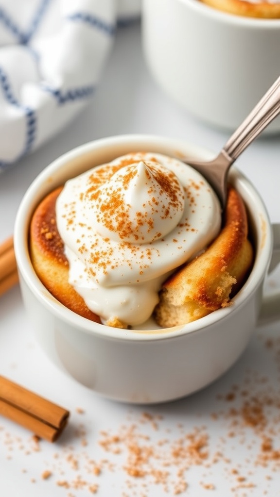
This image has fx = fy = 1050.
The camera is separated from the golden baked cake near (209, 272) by 14.3 inches.
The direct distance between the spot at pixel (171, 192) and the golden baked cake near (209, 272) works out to 1.3 inches.
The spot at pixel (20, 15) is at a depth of 19.7 inches.
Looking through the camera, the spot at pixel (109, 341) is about 14.2 inches away.
